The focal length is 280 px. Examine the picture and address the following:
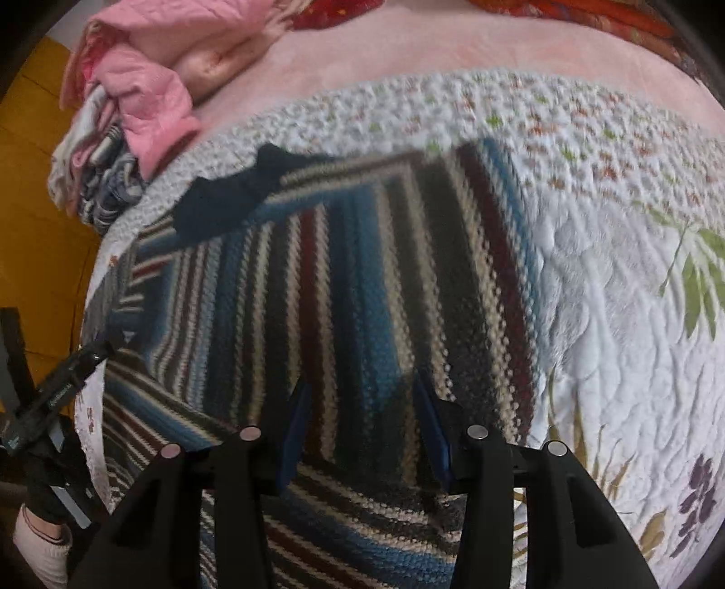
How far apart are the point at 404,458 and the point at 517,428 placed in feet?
0.16

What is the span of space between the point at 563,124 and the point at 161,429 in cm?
44.3

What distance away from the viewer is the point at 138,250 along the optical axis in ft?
1.00

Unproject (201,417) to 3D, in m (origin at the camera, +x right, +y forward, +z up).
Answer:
(-0.131, 0.185, -0.088)

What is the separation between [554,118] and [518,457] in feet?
0.75

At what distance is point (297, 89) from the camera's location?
276mm

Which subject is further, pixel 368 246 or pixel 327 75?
pixel 327 75

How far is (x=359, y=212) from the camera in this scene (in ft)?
0.51

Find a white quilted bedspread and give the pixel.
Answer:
(612, 295)

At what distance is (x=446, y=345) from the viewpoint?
111 mm

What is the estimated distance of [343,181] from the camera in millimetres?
176

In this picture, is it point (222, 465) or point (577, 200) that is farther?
point (577, 200)

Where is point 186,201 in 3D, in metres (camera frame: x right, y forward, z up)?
(-0.214, 0.269, 0.129)

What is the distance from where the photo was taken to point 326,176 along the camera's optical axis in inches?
7.24

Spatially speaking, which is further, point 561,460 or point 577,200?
point 577,200

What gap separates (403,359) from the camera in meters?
0.12

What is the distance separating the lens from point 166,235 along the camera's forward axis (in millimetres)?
270

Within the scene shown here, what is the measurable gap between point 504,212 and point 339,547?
0.20m
